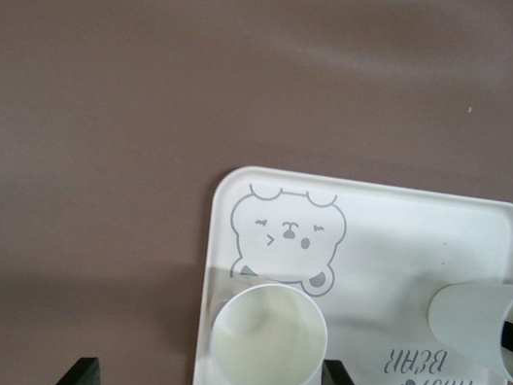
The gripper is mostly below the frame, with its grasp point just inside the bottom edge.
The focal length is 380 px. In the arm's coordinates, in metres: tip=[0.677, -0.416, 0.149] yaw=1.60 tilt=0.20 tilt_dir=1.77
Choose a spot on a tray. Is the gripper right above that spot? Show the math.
Tray: at (372, 250)
Where the gripper would land: (187, 304)
Gap right in the image ≈ 0.165 m
Gap up in the image ≈ 0.039 m
Image right, in the arm's axes = (cos(yaw), sin(yaw)) = (cos(1.60), sin(1.60)) = (-0.029, 1.000)
Image up, in the arm's axes = (-sin(yaw), cos(yaw)) = (-1.000, -0.029)
Move = gap right × image right + gap up × image up = 0.165 × (-0.029, 1.000) + 0.039 × (-1.000, -0.029) = (-0.044, 0.164) m
Goal = tip + move = (0.677, -0.416) + (-0.044, 0.164) = (0.633, -0.252) m
Distance to move = √((-0.044)² + 0.164²) = 0.170 m
Lined up (within 0.02 m)? 0.170 ≥ 0.02, so no
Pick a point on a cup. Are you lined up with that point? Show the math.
Cup: at (268, 331)
Where the gripper would land: (187, 304)
Gap right in the image ≈ 0.066 m
Gap up in the image ≈ -0.025 m
Image right, in the arm's axes = (cos(yaw), sin(yaw)) = (cos(1.60), sin(1.60)) = (-0.029, 1.000)
Image up, in the arm's axes = (-sin(yaw), cos(yaw)) = (-1.000, -0.029)
Move = gap right × image right + gap up × image up = 0.066 × (-0.029, 1.000) + (-0.025) × (-1.000, -0.029) = (0.023, 0.067) m
Goal = tip + move = (0.677, -0.416) + (0.023, 0.067) = (0.700, -0.349) m
Distance to move = √(0.023² + 0.067²) = 0.071 m
Lined up (within 0.02 m)? 0.071 ≥ 0.02, so no
